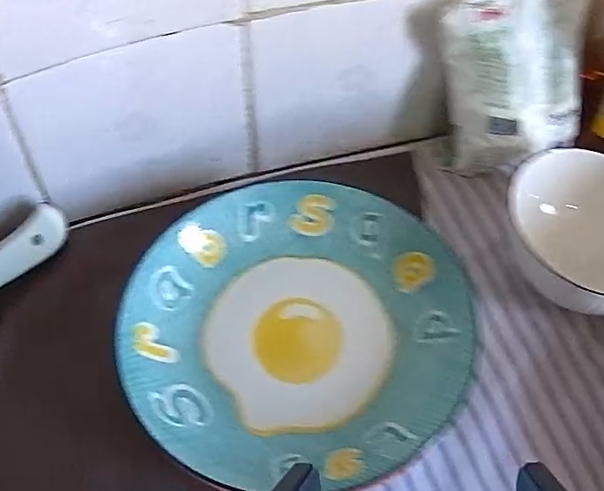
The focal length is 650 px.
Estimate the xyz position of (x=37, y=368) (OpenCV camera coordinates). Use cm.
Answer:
(-17.0, 7.2, 38.2)

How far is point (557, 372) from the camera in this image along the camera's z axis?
1.215 feet

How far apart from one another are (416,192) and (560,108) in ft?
0.404

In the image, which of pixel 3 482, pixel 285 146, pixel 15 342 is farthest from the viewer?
pixel 285 146

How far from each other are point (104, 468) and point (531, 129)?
0.357m

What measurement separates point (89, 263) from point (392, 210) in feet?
0.674

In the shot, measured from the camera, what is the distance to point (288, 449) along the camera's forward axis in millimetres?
332

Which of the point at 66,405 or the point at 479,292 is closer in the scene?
the point at 66,405

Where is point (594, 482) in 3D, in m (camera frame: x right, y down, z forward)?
(0.166, 0.135, 0.326)

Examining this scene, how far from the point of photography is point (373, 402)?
349 millimetres

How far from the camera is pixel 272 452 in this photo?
329mm

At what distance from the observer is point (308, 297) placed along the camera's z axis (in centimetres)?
39.1

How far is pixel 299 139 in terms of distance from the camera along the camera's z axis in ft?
1.540

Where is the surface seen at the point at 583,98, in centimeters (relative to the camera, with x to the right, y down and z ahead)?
(21.0, -11.8, 45.4)

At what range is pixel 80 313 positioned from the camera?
1.328 ft

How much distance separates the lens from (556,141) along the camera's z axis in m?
0.453

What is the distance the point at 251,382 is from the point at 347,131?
209 mm

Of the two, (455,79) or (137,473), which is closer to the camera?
(137,473)

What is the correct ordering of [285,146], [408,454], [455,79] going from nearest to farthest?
[408,454], [455,79], [285,146]

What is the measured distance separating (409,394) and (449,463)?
0.150 feet

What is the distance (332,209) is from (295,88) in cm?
9.0

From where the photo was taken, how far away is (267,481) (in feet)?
1.006

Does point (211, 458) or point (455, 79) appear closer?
point (211, 458)
